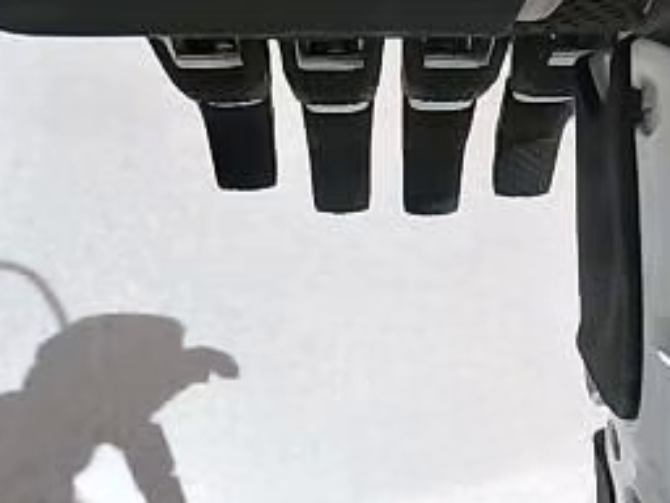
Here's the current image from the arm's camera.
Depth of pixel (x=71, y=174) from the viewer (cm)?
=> The depth is 61.5 centimetres.
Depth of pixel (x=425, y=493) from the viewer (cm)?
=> 62.9 centimetres or so.
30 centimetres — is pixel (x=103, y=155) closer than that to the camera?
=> No
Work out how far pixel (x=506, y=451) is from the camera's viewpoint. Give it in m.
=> Close to 0.659 metres.
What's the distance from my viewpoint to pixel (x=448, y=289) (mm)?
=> I'd say 682 millimetres.
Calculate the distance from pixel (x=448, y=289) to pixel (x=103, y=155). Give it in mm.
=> My estimate is 282 millimetres.
